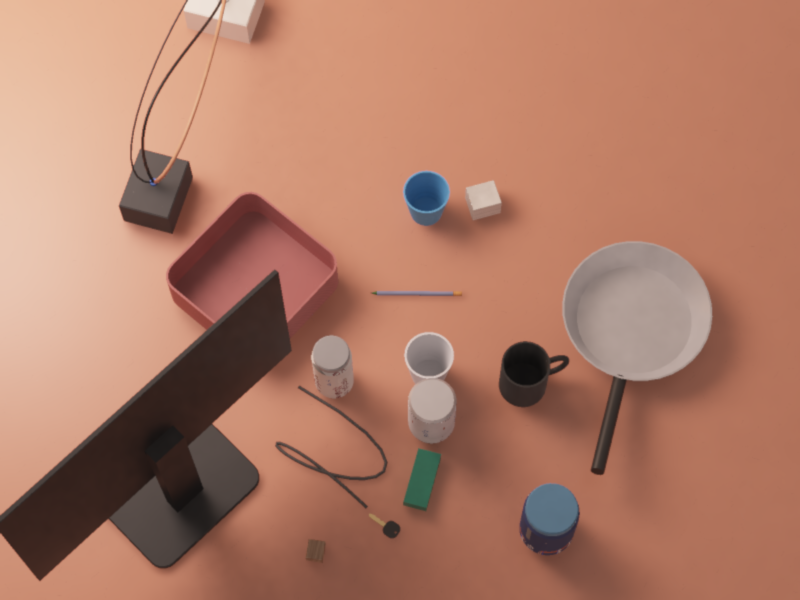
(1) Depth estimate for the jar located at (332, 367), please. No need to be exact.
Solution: 9 ft.
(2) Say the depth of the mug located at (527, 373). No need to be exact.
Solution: 10 ft.
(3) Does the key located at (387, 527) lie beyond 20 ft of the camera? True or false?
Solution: False.
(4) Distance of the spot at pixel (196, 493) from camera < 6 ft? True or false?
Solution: False.
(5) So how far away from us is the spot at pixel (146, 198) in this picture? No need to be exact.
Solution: 10 ft.
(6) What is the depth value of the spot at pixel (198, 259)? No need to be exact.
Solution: 10 ft.
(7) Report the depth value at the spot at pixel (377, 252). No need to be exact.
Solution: 10 ft.
